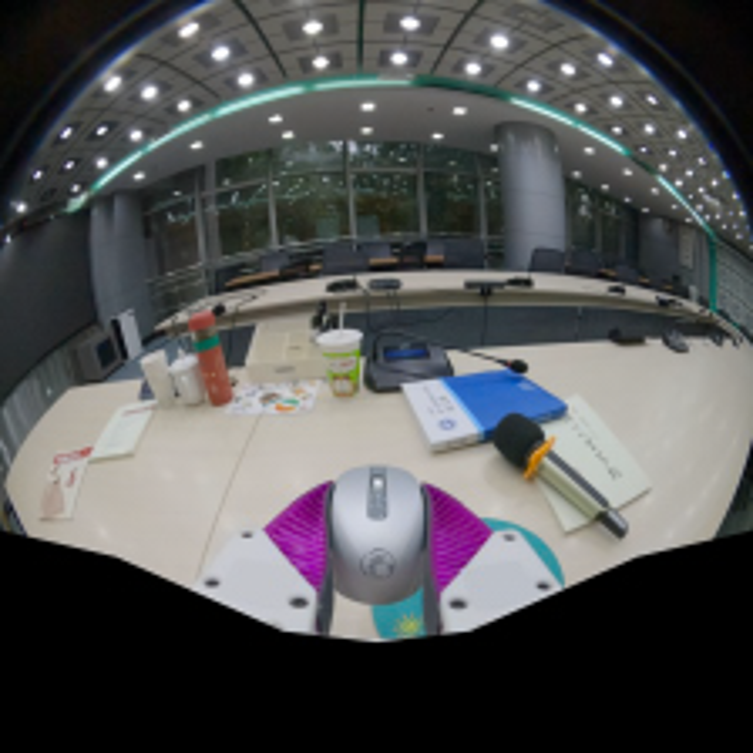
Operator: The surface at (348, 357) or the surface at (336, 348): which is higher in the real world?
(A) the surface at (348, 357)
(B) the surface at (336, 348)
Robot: B
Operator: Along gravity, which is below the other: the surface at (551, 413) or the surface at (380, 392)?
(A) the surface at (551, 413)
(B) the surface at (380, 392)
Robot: B
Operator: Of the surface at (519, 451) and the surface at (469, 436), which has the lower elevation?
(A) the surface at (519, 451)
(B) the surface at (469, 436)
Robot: B
